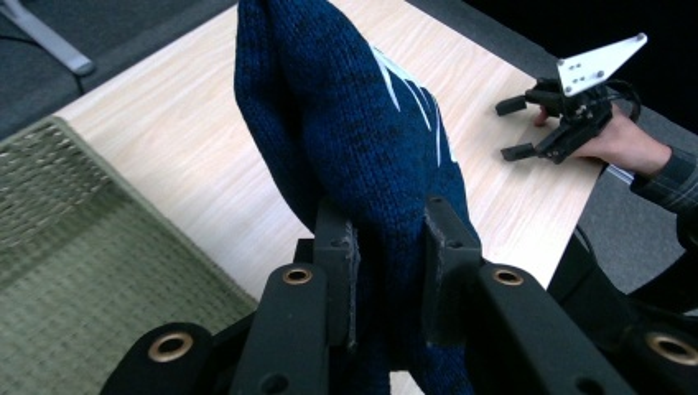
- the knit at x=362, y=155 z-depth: 84 millimeters
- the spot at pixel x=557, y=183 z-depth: 494 millimeters
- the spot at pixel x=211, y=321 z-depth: 352 millimeters
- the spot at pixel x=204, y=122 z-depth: 461 millimeters
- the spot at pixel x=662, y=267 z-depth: 1233 millimeters
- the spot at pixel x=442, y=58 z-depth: 576 millimeters
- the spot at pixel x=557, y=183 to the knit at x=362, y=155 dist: 499 millimeters
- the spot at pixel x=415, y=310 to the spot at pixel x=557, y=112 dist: 510 millimeters
